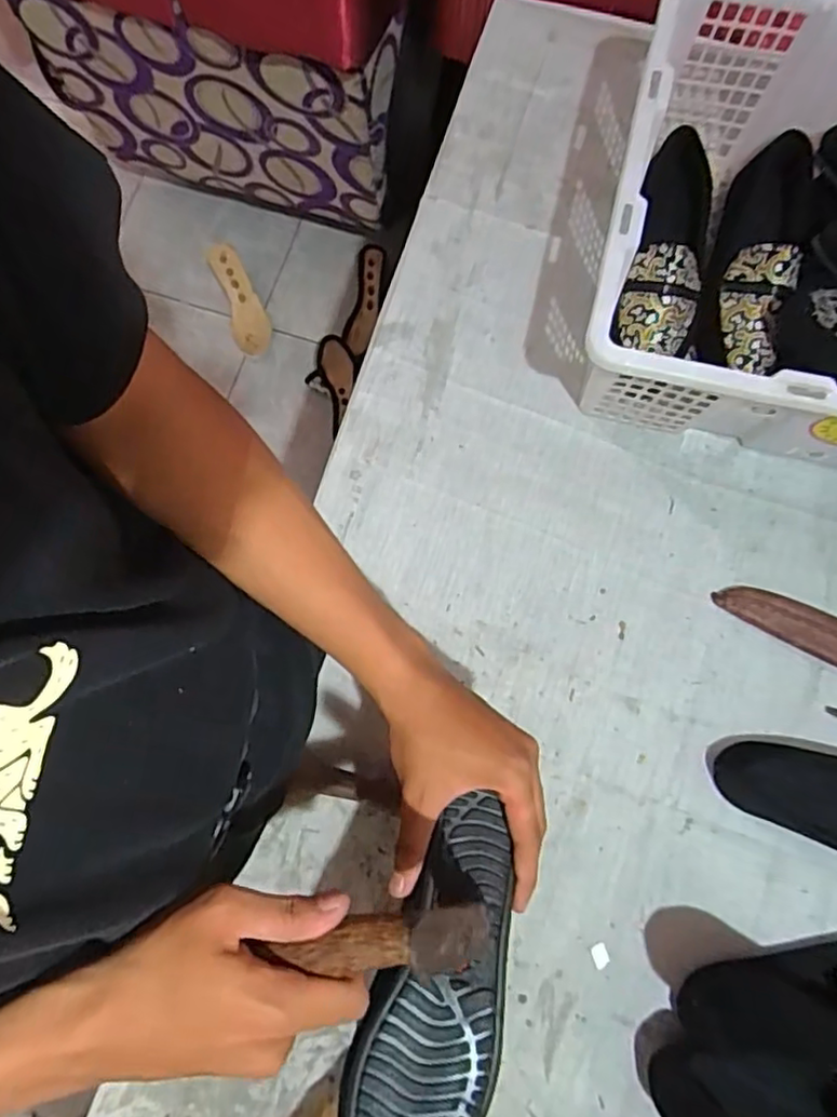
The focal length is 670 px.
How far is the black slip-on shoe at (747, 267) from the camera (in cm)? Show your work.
Edge pixels: (790, 130), (726, 369)
Real span parallel to the image plane ~ 22.7 cm
Apparent span = sqrt((790 - 726)**2 + (369 - 130)**2) = 247 px
Distance from the camera = focal length * real span / apparent span = 670 * 22.7 / 247 = 61.6 cm
